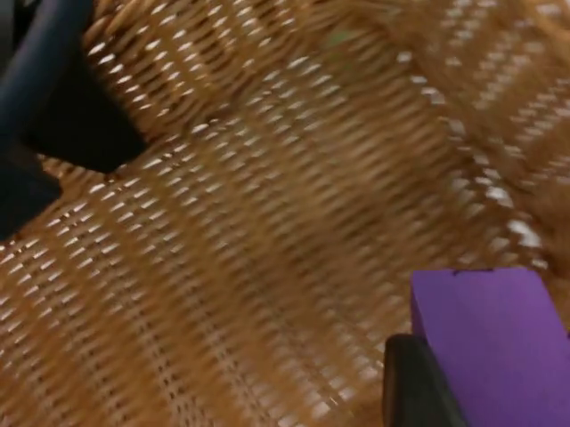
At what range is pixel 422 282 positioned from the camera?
0.428 ft

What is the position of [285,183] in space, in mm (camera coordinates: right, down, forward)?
(1, -19, 231)

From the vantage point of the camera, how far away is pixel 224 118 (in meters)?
0.235

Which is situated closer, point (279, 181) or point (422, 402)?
point (422, 402)

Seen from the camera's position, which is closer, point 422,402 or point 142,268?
point 422,402

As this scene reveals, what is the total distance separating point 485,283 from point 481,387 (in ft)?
0.093

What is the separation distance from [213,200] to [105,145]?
0.049 metres

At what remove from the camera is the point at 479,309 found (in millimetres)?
123

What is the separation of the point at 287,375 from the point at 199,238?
0.068 metres

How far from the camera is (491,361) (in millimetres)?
113

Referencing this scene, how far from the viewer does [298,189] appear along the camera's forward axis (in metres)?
0.231

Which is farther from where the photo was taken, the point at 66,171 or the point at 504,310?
the point at 66,171

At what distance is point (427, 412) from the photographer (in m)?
0.084

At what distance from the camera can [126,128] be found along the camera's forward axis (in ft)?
0.687

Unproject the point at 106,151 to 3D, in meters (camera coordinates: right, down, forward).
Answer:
(-0.068, -0.030, 0.210)

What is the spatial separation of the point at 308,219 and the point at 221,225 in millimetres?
37

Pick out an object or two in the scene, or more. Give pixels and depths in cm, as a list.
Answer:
- purple block (495, 343): 11.6 cm

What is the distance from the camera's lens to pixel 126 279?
23.0 centimetres
